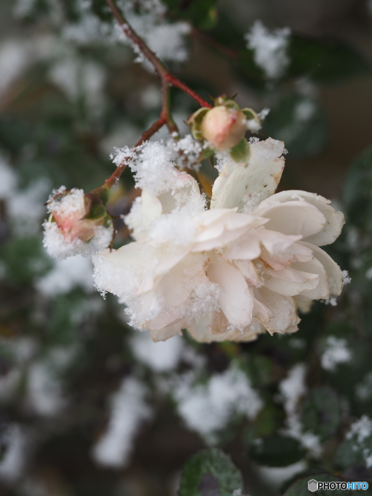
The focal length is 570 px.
Say the depth of the pink-tipped rose bud at <76, 223>. Tell me briefly. 133 mm.
How far away does the white petal cluster sit from the point where this was shot? Tell me briefly. Roughly 142 mm from the viewpoint.
How wide must the gripper open to fit around the white petal cluster? Tell me briefly. About 60 mm, judging by the image.
width of the pink-tipped rose bud at <76, 223>? Tell me briefly. Just about 17 mm.
